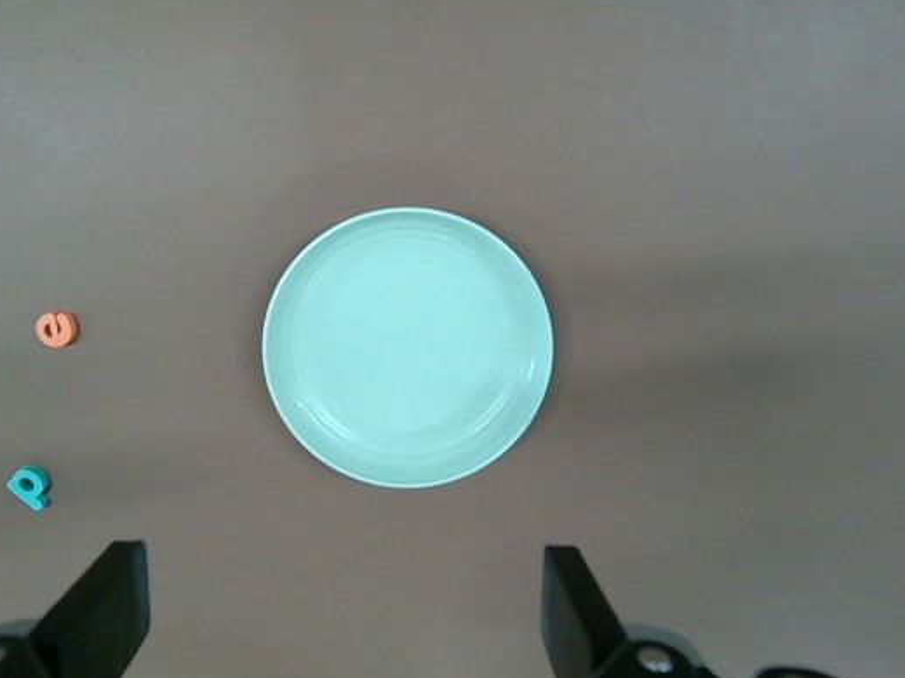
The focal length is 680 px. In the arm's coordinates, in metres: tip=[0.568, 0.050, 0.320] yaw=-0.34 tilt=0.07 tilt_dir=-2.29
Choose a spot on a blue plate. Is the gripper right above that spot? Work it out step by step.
Blue plate: pixel (409, 339)
Spot straight below the gripper: (387, 318)
Error right in the picture ≈ 0.015 m
Error up in the picture ≈ -0.016 m
Picture right, in the arm's axes = (cos(yaw), sin(yaw)) = (cos(-0.34), sin(-0.34)) = (0.943, -0.333)
Picture up, in the arm's axes = (-sin(yaw), cos(yaw)) = (0.333, 0.943)
Move = error right × picture right + error up × picture up = 0.015 × (0.943, -0.333) + (-0.016) × (0.333, 0.943) = (0.009, -0.020) m
New position = tip + move = (0.568, 0.050) + (0.009, -0.020) = (0.577, 0.030) m
Length of the move = √(0.009² + (-0.020)²) = 0.022 m
Lined up (within 0.02 m)? 0.022 ≥ 0.02, so no
